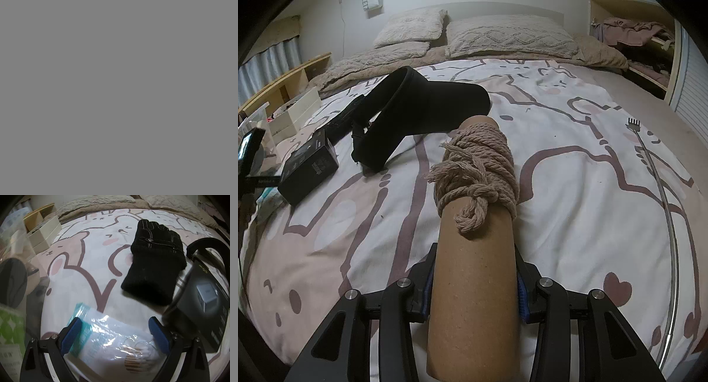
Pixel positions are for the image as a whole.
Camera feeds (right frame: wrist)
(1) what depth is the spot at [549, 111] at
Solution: The spot at [549, 111] lies at roughly 25.6 centimetres from the camera.
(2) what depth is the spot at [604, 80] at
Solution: The spot at [604, 80] lies at roughly 44.6 centimetres from the camera.
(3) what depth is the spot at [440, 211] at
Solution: The spot at [440, 211] lies at roughly 10.9 centimetres from the camera.
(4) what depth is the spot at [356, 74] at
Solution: The spot at [356, 74] lies at roughly 60.0 centimetres from the camera.
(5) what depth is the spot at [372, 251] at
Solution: The spot at [372, 251] lies at roughly 12.2 centimetres from the camera.
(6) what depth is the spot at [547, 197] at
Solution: The spot at [547, 197] lies at roughly 14.2 centimetres from the camera.
